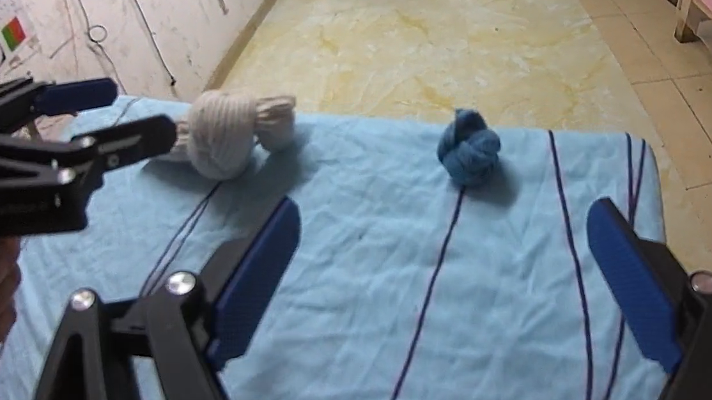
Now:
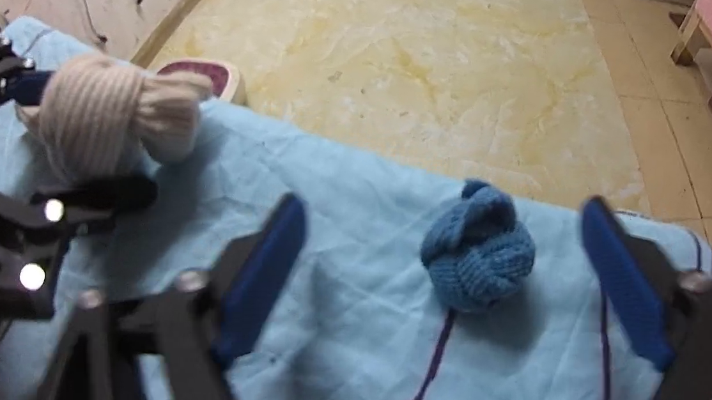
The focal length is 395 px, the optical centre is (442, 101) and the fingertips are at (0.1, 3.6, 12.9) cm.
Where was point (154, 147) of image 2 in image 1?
[270, 137]
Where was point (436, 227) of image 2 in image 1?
[442, 136]
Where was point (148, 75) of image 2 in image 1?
[256, 97]
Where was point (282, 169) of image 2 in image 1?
[352, 136]
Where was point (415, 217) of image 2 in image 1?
[434, 144]
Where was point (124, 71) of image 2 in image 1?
[243, 95]
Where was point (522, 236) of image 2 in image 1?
[490, 131]
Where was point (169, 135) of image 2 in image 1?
[280, 126]
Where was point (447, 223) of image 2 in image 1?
[447, 132]
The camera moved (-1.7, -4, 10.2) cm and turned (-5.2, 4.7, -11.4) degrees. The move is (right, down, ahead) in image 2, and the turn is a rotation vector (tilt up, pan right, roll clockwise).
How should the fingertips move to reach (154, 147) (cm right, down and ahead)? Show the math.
In image 1: (270, 137)
Lens distortion: too large to triangulate
Estimated depth ≈ 11.9 cm
Right of the camera ≈ -10.9 cm
Down from the camera ≈ 1.7 cm
From the fingertips = (right, down, depth) − fingertips = (-10.9, 1.7, 11.9) − (0.1, 3.6, 12.9) = (-11.0, -1.9, -1.0) cm
Would closing now pinch that exact spot? no
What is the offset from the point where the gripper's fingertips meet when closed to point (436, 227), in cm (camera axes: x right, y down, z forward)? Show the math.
In image 1: (442, 136)
Lens distortion: small
With the camera's turn undone = (442, 136) rotated by (5.2, -4.7, 11.4) degrees = (406, 96)
Disparity in y = 96 − 227 = -131 px
Pixels from centre = 96 − 101 = -5 px
Depth = (focal length × move down − pixels from centre × move ahead) ÷ disparity = (395 × (-4) − (-5) × 10.2) ÷ (-131) = (-1580 − (-51)) ÷ (-131) = -1529 ÷ (-131) = 11.7 cm
Right of the camera ≈ -0.2 cm
Down from the camera ≈ 3.9 cm
From the fingertips = (right, down, depth) − fingertips = (-0.2, 3.9, 11.7) − (0.1, 3.6, 12.9) = (-0.3, 0.3, -1.2) cm
Would closing now pinch that exact spot? yes
